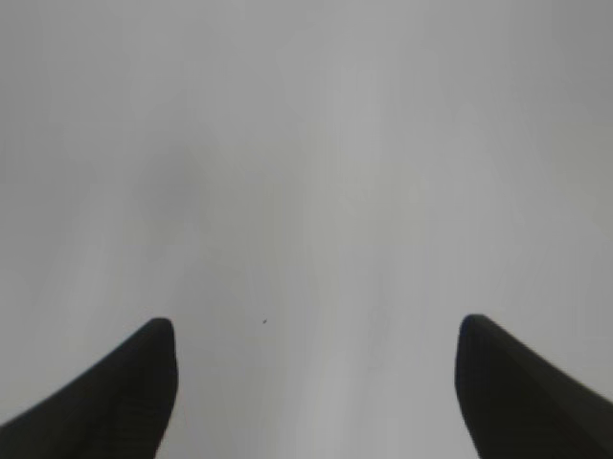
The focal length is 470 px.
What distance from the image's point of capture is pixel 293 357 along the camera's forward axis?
0.813 ft

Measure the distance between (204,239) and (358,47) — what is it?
0.464ft

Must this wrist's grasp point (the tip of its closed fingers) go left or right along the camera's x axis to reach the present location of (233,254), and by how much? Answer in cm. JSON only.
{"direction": "left", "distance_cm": 4.3}

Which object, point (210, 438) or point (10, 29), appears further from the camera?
point (10, 29)

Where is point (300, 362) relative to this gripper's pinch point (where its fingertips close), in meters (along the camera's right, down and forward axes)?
(-0.006, 0.043, 0.128)

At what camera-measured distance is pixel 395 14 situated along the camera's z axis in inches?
10.92

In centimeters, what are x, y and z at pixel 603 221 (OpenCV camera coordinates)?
(16.1, 0.4, 25.8)

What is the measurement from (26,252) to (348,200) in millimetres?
177

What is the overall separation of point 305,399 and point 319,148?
0.135m

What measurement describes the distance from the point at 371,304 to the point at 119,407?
17.8cm

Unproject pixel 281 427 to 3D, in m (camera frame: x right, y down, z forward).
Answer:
(-0.013, 0.110, 0.243)

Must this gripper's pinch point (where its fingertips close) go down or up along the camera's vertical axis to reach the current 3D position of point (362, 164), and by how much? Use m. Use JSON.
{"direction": "up", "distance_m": 0.063}

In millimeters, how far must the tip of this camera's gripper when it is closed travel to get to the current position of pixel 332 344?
134

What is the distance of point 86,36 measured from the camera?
0.906 ft

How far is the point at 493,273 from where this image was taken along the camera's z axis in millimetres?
254

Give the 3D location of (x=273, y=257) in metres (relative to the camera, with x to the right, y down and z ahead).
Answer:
(-0.018, 0.024, 0.256)

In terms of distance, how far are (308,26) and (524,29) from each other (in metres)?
0.125

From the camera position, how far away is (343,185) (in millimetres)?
262

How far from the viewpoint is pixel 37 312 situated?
9.93 inches

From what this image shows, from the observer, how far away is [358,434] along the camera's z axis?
0.242 m

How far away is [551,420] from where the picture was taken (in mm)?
78

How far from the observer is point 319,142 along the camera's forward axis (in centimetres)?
26.5

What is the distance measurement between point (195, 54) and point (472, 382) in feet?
0.770
